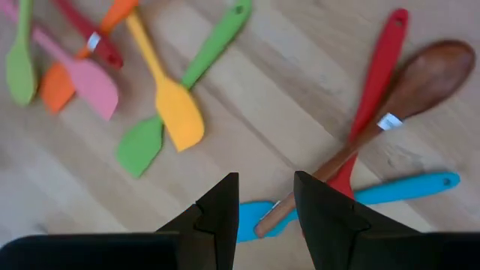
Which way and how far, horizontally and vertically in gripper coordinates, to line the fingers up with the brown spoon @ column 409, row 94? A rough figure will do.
4 in right and 1 in up.
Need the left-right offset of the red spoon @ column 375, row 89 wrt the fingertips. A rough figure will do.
4 in right.
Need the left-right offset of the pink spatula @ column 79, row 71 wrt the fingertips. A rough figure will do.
7 in left.
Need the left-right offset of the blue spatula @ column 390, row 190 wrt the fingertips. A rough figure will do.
4 in right.
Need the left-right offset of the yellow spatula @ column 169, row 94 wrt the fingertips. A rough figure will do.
3 in left.
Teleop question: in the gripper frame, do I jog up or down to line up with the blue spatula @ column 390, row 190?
Down.
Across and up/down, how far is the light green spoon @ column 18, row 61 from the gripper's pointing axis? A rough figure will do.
10 in left and 2 in up.
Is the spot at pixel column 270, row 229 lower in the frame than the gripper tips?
Yes.
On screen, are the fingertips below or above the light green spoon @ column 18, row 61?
Below.
